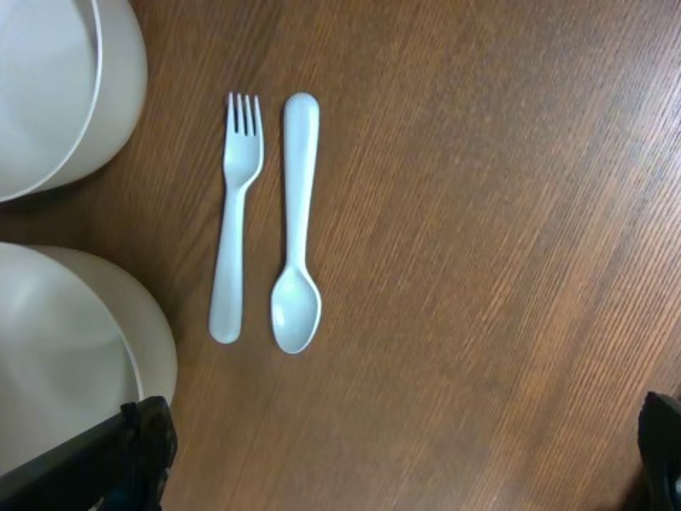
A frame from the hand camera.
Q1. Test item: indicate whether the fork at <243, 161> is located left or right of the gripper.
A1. Left, judging by the image.

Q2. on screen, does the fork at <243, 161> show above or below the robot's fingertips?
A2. In the photo, the fork at <243, 161> is above the robot's fingertips.

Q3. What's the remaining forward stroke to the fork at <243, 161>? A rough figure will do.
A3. Looks like 215 mm.

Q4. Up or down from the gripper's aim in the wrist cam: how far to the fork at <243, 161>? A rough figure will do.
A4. Jog 4 mm up.

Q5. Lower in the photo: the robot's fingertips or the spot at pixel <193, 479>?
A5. The spot at pixel <193, 479> is lower in the photo.

